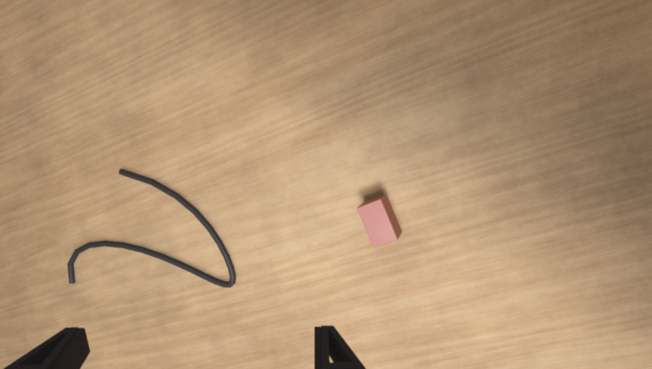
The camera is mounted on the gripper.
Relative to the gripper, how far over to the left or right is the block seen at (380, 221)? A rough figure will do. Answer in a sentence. Relative to the jaws, the side-to-side position of the block seen at (380, 221) is 0.09 metres to the right.
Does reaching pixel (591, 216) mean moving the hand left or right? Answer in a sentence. Relative to my fingers, pixel (591, 216) is on my right.
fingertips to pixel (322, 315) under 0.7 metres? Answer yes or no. yes
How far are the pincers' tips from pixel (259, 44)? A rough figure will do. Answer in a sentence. The separation between the fingertips and pixel (259, 44) measures 0.35 metres.
